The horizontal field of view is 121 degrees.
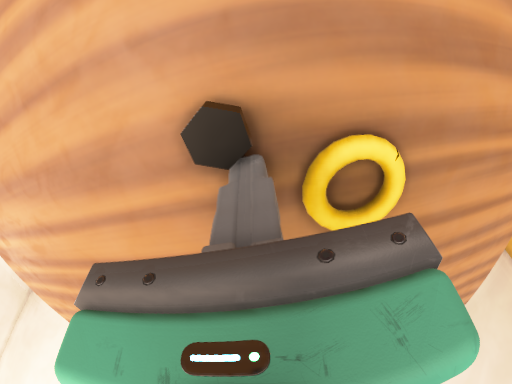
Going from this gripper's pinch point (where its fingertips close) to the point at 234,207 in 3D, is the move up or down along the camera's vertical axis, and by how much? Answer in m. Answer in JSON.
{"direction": "down", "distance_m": 0.020}

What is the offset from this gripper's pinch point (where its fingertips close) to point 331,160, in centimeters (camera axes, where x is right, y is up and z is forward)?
(4.7, 0.5, -1.7)

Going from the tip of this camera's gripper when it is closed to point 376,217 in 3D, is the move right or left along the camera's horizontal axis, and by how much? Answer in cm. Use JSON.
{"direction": "right", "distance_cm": 9.1}

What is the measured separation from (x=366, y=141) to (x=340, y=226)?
2.50 inches

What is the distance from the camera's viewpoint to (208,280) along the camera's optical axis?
60 millimetres

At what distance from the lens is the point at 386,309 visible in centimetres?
4.1

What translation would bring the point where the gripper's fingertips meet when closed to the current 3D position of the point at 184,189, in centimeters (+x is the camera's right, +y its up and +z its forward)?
(-4.5, -1.2, 1.0)

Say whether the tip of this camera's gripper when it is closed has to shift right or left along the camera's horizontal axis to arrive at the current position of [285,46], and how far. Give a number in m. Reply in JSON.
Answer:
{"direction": "right", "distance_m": 0.019}

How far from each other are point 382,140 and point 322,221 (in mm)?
67

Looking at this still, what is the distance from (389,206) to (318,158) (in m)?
0.066

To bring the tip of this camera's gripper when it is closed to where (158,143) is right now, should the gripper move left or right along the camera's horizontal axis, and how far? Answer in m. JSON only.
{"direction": "left", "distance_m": 0.057}

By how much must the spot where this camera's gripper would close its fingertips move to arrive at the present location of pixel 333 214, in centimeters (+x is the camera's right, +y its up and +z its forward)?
(5.7, -2.9, 0.8)

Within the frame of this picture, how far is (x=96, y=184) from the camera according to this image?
0.157 meters

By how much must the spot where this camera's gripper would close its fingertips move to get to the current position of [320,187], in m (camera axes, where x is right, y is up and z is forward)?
(0.043, -0.011, -0.008)

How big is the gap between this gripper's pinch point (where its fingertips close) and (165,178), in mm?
58

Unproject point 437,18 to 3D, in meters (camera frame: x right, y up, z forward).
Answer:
(0.113, 0.108, 0.093)

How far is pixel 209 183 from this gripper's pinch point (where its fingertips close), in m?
0.029

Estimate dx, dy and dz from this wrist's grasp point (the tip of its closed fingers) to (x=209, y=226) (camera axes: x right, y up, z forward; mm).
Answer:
(-31, -40, 29)

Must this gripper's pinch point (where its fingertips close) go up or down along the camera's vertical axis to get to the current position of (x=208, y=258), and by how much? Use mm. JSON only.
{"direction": "down", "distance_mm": 33}

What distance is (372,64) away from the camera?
0.116 meters
